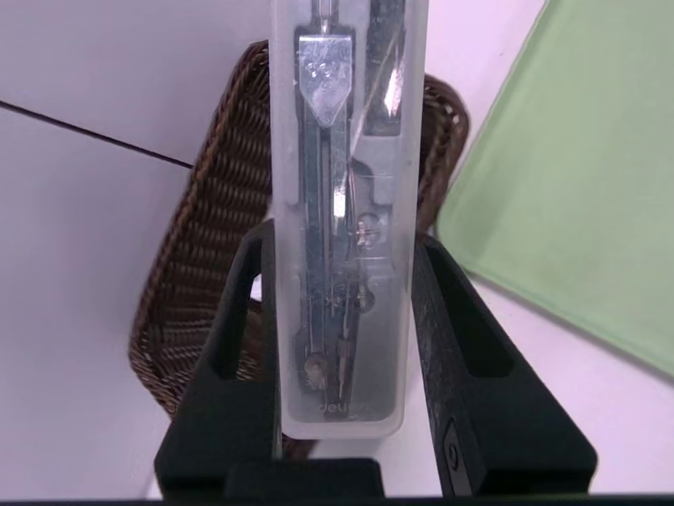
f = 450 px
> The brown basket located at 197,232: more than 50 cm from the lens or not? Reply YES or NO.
NO
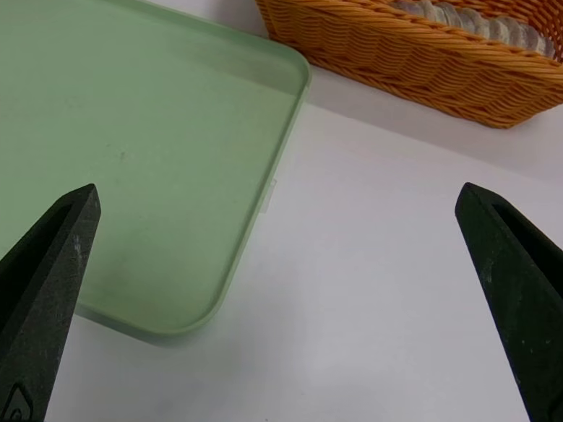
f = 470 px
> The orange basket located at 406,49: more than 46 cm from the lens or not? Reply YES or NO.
NO
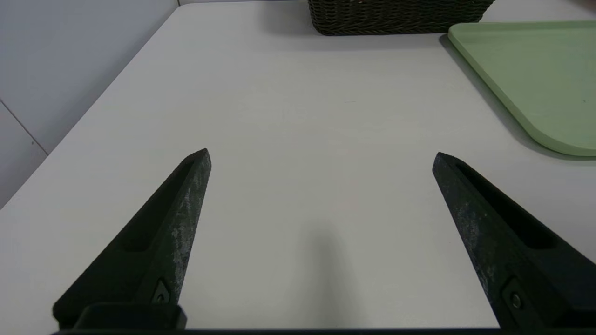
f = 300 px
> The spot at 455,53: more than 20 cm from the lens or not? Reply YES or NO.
YES
